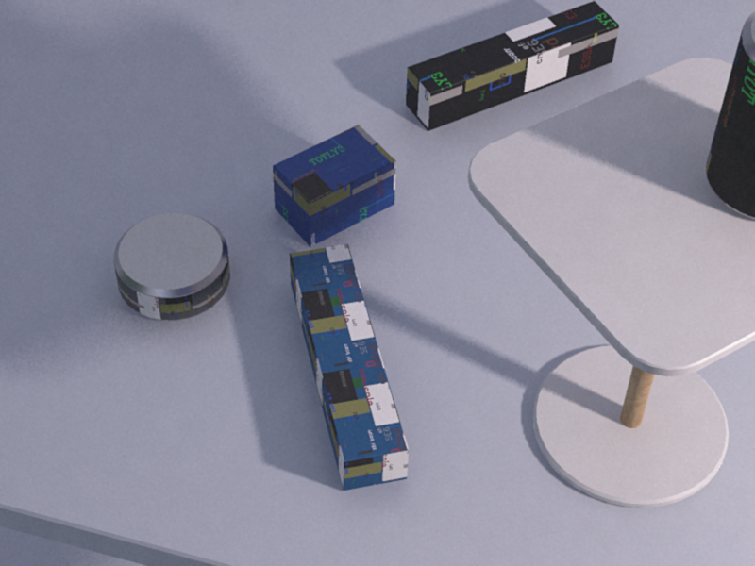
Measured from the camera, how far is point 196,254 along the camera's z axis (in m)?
1.07

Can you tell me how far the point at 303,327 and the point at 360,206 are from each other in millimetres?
123

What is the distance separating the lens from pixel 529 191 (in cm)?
84.5

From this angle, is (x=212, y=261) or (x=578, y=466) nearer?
(x=578, y=466)

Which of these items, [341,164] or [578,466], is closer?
[578,466]

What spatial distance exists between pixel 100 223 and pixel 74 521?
273 mm

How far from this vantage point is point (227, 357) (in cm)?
105.3

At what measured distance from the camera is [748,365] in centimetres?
105.7

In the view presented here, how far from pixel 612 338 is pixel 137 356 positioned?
410 mm

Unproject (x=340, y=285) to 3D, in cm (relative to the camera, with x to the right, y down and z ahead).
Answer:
(-2.7, 0.2, 105.2)

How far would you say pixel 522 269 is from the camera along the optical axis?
1115 mm

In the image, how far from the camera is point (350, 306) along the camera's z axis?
104.0 cm

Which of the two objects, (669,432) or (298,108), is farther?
(298,108)

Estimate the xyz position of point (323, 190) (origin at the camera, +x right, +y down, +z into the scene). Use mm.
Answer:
(-41, -71, 1097)

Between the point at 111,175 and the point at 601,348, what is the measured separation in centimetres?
42.0

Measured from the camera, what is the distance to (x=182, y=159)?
3.892ft

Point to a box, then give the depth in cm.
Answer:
[334, 185], 110.0 cm

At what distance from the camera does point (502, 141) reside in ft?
2.86
